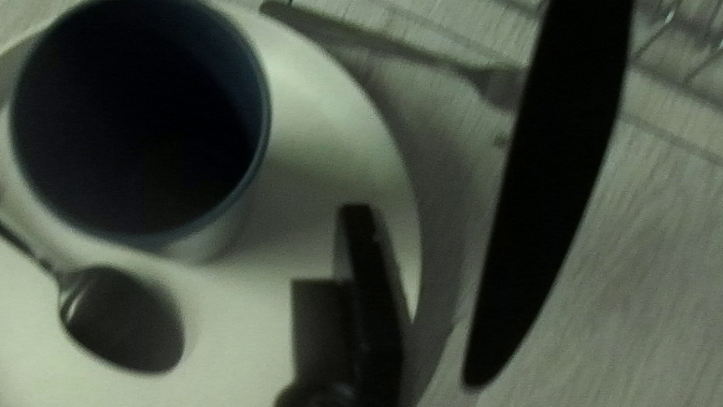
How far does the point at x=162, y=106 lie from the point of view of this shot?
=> Its depth is about 39.7 cm.
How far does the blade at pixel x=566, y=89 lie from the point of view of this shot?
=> Its depth is about 16.9 cm.
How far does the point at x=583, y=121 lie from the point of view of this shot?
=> Its depth is about 17.5 cm.
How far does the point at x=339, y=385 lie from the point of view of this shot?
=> Its depth is about 11.3 cm.
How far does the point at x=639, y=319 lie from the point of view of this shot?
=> Its depth is about 45.2 cm.
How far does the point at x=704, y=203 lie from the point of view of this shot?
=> Its depth is about 46.7 cm.
